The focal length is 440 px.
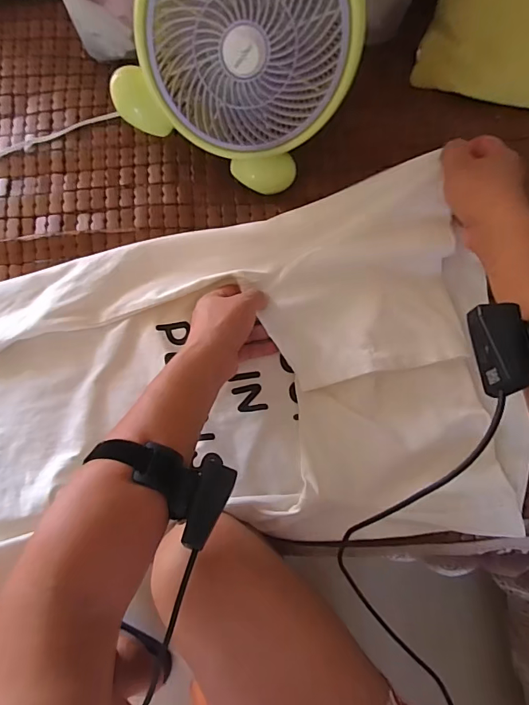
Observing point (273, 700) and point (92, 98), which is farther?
point (92, 98)

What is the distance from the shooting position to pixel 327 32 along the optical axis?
422 millimetres

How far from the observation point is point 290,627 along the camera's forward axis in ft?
1.351

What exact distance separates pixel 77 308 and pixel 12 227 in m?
0.147

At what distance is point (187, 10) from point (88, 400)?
1.283 ft

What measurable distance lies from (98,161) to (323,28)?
0.965 feet

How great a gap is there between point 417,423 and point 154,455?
0.988 feet

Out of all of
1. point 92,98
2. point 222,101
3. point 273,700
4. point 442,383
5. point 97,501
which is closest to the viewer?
point 97,501

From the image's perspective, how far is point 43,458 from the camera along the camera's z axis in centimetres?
47.7

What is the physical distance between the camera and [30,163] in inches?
21.48

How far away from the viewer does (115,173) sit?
54.5 cm

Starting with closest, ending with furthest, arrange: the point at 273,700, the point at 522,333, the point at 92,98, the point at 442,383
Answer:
the point at 522,333 → the point at 273,700 → the point at 442,383 → the point at 92,98

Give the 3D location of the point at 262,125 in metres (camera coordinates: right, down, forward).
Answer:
(-0.004, -0.236, 0.480)

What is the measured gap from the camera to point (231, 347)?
16.59 inches

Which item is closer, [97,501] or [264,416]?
[97,501]

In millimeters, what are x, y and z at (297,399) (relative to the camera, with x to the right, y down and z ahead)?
(35, 55, 504)

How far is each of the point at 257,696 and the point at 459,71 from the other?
29.12 inches

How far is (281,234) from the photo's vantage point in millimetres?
495

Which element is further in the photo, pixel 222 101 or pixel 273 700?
pixel 222 101

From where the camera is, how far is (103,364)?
0.487 metres

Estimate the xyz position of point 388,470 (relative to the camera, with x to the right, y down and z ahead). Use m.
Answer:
(0.134, 0.131, 0.491)

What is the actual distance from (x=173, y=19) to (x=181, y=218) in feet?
0.617

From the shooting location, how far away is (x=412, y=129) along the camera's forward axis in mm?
595
